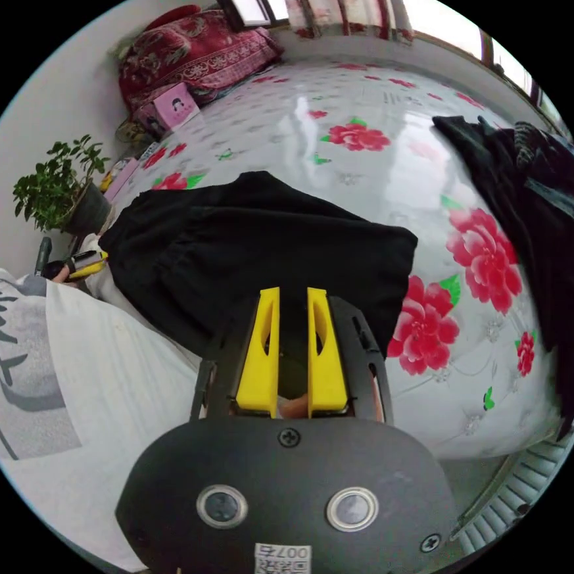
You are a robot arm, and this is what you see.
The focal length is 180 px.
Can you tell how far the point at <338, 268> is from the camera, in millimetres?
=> 280 mm.
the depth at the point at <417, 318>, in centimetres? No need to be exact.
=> 26 cm.
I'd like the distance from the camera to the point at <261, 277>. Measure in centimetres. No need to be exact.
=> 30 cm.
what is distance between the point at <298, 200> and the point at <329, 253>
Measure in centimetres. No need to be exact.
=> 12 cm.
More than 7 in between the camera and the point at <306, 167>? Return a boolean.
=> True
